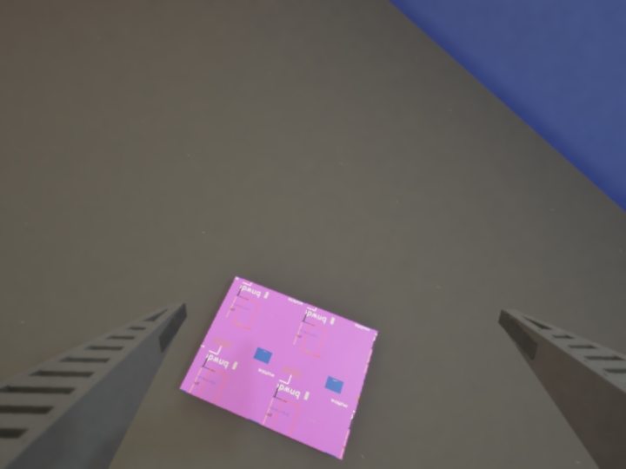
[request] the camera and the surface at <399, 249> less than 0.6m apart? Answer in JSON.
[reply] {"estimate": true}
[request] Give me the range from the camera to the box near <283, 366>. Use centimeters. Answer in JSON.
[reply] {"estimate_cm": 31.0}
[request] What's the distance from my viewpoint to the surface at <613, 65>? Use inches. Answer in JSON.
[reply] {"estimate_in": 15.8}
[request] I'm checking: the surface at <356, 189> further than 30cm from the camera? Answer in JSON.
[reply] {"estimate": true}
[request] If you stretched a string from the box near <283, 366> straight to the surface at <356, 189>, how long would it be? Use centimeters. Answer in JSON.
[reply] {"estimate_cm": 23.2}
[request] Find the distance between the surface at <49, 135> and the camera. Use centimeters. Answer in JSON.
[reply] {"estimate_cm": 43.6}
